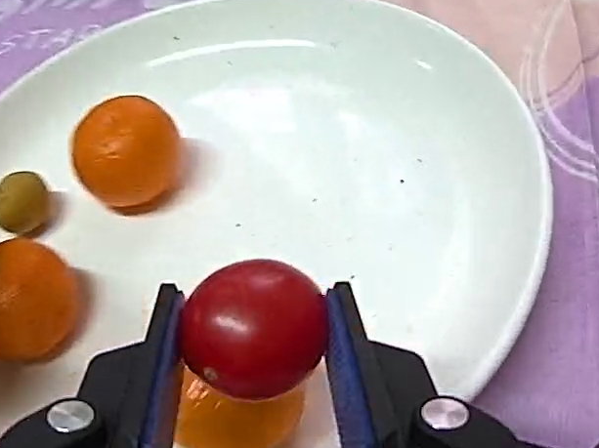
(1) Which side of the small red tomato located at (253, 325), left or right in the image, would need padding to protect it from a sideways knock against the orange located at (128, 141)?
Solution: Left
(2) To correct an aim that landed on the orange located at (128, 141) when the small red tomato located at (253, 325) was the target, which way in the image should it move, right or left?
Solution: Right
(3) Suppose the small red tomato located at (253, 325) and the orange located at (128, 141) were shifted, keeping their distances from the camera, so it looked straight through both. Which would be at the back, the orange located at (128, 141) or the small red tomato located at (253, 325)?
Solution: The orange
